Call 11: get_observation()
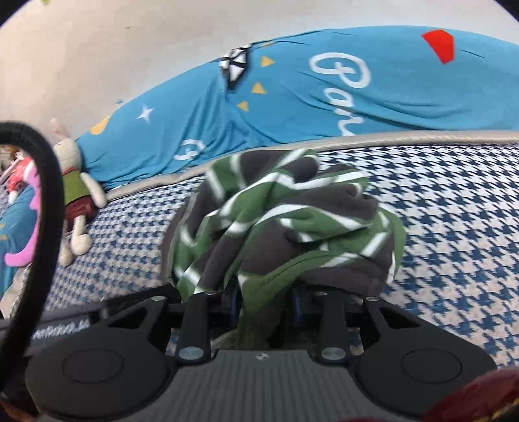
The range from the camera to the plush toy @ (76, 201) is 17.1 inches.
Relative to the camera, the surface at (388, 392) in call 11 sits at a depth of 1.5 inches.
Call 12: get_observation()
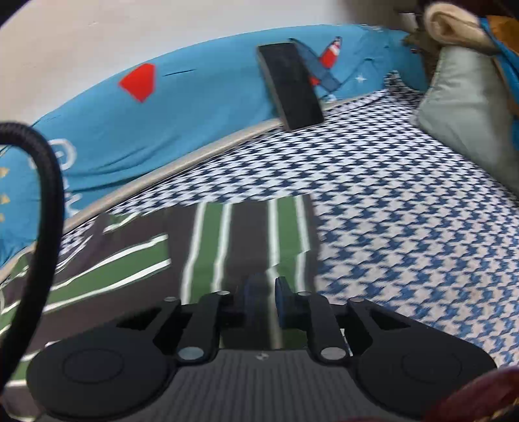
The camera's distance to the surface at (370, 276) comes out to 7.9 inches.
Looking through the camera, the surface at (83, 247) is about 9.9 inches away.
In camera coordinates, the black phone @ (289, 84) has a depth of 14.1 inches.
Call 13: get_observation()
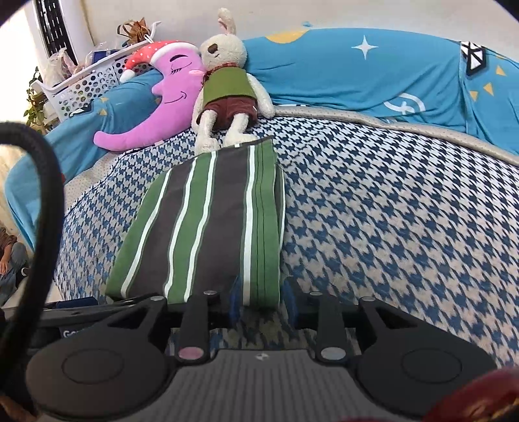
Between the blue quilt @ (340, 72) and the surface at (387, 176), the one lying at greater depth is the blue quilt @ (340, 72).
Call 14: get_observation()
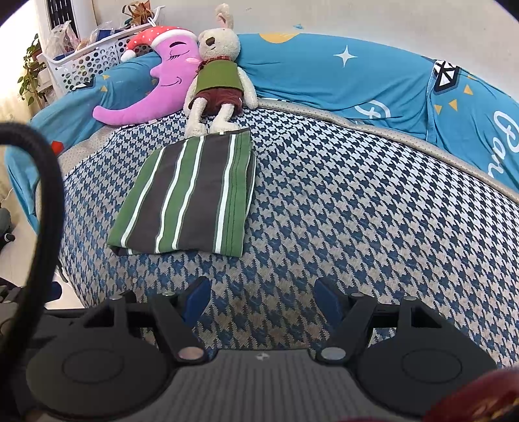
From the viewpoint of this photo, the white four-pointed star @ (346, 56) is 15.3 inches away.
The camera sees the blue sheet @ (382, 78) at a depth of 14.3 inches.
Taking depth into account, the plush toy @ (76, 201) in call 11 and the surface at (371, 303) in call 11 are 23.2 inches apart.
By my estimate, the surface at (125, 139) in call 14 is 18.1 inches from the camera.
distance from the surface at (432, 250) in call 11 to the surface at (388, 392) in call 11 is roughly 7.5 inches
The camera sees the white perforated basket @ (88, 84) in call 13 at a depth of 18.5 inches.
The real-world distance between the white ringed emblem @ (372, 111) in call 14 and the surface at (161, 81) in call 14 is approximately 20.3 inches.
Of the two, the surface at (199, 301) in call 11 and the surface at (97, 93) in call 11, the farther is the surface at (97, 93) in call 11.
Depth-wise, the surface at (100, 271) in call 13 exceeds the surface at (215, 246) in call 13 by 2.1 inches.
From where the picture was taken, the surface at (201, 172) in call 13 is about 11.1 inches away.
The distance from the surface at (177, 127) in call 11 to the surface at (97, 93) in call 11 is 14.3 inches.
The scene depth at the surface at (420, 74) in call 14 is 12.3 inches.
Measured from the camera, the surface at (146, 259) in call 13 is 8.9 inches away.
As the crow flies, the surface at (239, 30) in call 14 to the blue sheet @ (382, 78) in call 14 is 19.3 inches.
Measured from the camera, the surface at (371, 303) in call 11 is 3.3 inches away.
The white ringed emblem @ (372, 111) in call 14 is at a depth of 16.2 inches.
